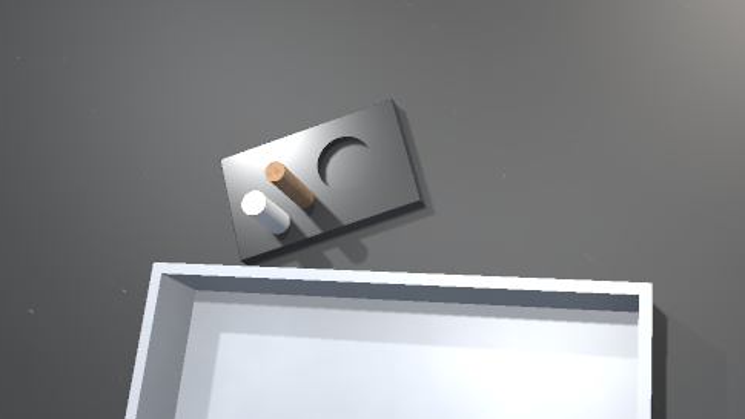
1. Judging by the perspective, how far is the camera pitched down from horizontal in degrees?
67
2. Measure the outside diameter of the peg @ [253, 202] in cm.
1.5
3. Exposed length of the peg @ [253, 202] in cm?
4.1
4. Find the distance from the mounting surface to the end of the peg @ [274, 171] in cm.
5.3
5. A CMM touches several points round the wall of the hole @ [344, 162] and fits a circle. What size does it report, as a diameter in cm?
3.6
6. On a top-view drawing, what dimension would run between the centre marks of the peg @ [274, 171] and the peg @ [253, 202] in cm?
2.2
